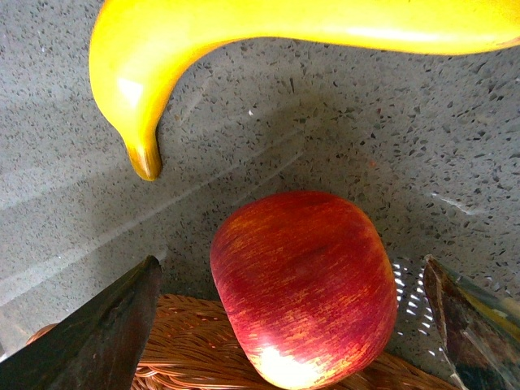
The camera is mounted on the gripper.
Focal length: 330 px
Horizontally, does moving the gripper right lead toward the banana at (x=147, y=41)?
1) Yes
2) No
2)
Select left or right: where is the gripper relative to the wicker basket at (x=193, y=353) in the picture?
1) left
2) right
2)
For the apple at (x=302, y=272) to end up at the wicker basket at (x=193, y=353), does it shift right or left?
1) right
2) left
2)
In the picture, does the path from the wicker basket at (x=193, y=353) to the banana at (x=147, y=41) go down or up?
1) down
2) up
2)
